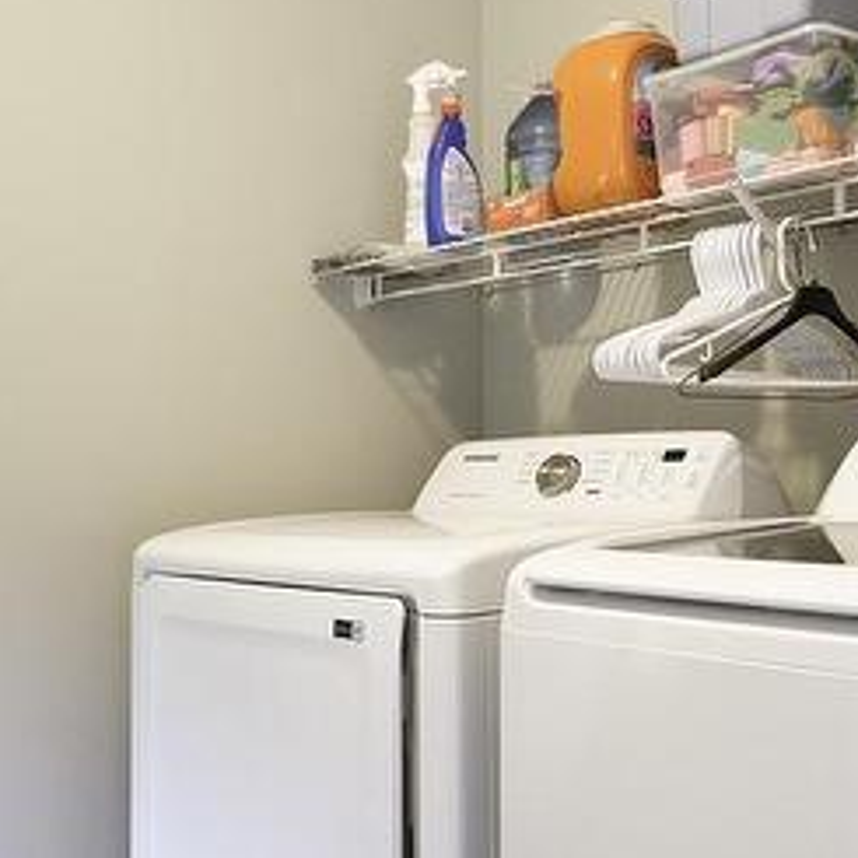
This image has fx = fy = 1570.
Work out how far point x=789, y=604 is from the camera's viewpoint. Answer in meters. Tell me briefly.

The camera is separated from point x=789, y=604 by 1.60 m.

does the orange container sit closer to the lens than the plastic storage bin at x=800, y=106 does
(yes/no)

no

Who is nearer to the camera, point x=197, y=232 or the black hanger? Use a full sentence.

Between point x=197, y=232 and the black hanger, the one closer to the camera is the black hanger.

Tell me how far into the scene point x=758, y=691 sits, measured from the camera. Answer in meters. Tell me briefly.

Along the camera's viewing axis, point x=758, y=691 is 1.61 m out.

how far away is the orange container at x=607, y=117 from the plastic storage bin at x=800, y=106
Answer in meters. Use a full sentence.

From the plastic storage bin at x=800, y=106 to the orange container at x=607, y=117 it is 0.41 m.

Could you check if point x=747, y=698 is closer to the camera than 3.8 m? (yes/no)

yes

